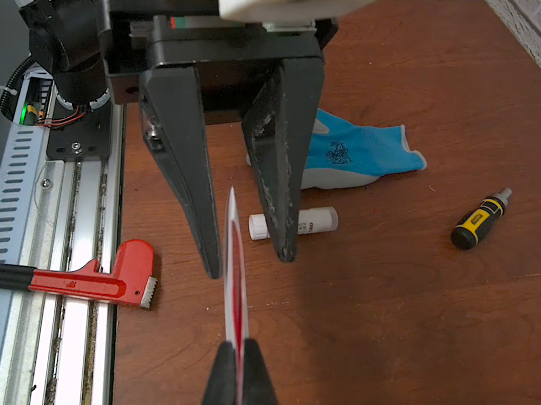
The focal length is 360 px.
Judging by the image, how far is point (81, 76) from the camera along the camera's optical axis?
38.2 centimetres

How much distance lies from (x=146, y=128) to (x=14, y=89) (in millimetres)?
402

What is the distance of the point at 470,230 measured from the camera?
1.426 feet

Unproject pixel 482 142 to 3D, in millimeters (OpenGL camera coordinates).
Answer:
(305, 85, -546)

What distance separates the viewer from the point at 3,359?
309 millimetres

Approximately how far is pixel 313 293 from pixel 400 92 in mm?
343

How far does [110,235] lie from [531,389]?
1.457 ft

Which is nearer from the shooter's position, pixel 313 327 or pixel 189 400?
pixel 189 400

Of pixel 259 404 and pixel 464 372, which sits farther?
pixel 464 372

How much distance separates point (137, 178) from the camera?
41.2 cm

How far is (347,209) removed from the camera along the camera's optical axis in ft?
1.47

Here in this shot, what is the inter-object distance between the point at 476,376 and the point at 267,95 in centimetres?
36.5

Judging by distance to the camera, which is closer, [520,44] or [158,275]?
[158,275]

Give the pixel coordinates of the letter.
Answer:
[235, 282]

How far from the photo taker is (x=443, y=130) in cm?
54.4

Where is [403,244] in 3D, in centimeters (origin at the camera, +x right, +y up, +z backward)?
(15.2, -4.2, -44.3)

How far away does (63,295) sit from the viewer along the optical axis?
336 mm

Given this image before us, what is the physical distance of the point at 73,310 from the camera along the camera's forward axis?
338mm
